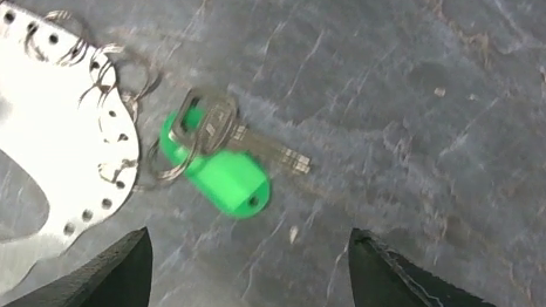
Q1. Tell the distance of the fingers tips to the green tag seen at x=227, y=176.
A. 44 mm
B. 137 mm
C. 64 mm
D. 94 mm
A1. A

